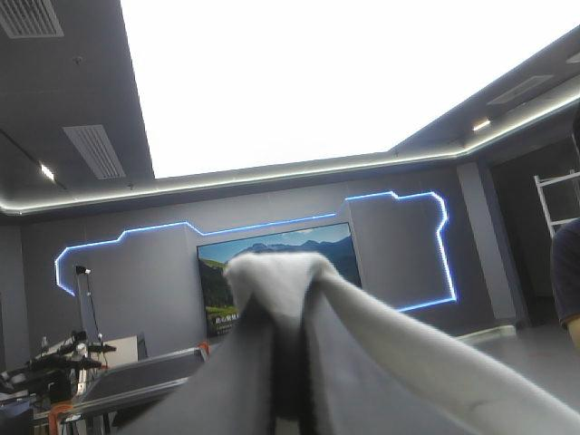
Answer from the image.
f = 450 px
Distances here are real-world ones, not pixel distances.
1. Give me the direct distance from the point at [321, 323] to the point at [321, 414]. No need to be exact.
3 centimetres.
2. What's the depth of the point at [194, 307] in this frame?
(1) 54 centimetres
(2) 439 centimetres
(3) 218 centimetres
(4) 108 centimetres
(2) 439 centimetres
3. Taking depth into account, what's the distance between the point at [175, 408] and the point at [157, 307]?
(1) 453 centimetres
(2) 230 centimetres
(1) 453 centimetres
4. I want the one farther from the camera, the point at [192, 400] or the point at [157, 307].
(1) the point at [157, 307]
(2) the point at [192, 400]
(1) the point at [157, 307]
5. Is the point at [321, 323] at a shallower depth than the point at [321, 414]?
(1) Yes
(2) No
(2) No
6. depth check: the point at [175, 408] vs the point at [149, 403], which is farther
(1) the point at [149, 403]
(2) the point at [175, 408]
(1) the point at [149, 403]
